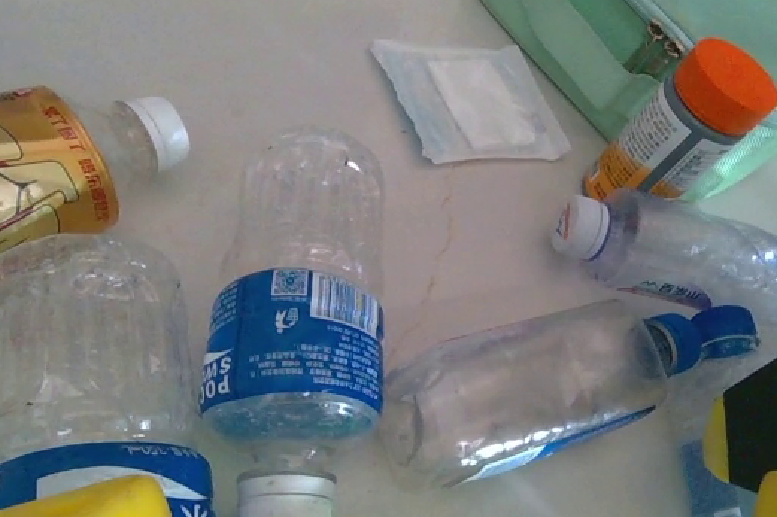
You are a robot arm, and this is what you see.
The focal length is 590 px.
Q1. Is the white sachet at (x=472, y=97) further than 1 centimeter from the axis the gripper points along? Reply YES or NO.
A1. YES

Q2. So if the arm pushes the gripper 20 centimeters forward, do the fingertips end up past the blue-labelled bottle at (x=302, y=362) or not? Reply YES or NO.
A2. YES

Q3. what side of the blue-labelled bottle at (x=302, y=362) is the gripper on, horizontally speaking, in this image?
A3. right

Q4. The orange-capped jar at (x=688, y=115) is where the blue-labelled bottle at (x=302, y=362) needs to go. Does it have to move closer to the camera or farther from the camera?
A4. farther

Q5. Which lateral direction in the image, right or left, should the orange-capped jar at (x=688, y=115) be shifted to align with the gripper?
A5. left

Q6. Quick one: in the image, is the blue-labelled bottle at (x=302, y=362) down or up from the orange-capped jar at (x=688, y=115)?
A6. down

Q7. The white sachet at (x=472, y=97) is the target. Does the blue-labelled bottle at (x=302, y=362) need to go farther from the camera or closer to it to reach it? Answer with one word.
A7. farther

